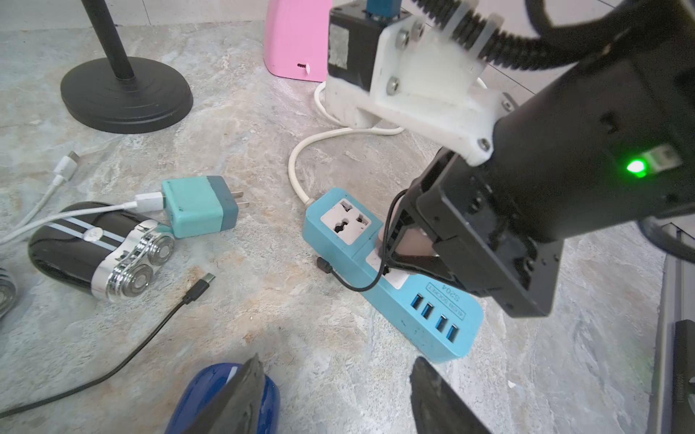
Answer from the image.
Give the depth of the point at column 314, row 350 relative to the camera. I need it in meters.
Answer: 0.182 m
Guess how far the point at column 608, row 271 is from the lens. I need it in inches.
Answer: 12.3 in
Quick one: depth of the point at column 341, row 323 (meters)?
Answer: 0.196 m
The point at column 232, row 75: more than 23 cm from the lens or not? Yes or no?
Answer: yes
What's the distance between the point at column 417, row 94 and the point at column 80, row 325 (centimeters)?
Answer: 23.7 cm
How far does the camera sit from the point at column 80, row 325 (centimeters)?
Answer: 15.7 cm
